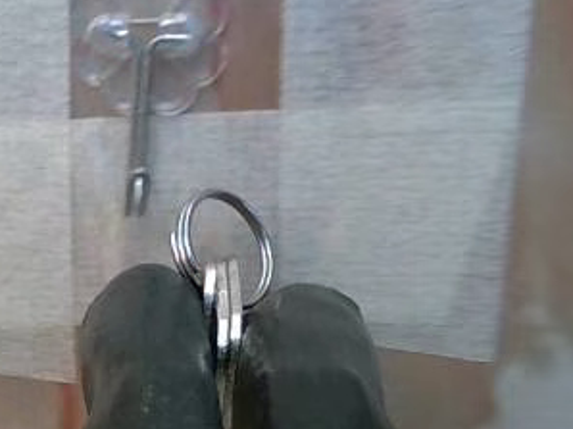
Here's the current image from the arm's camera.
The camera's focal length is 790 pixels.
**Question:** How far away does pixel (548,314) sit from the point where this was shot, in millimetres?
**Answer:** 118mm

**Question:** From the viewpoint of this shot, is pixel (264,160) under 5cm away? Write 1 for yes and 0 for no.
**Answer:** 0

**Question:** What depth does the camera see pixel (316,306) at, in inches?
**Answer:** 4.1in

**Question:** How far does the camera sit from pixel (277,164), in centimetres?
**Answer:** 11.2cm

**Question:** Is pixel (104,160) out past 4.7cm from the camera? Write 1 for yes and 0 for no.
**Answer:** 1

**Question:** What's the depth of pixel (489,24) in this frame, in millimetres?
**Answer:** 109mm

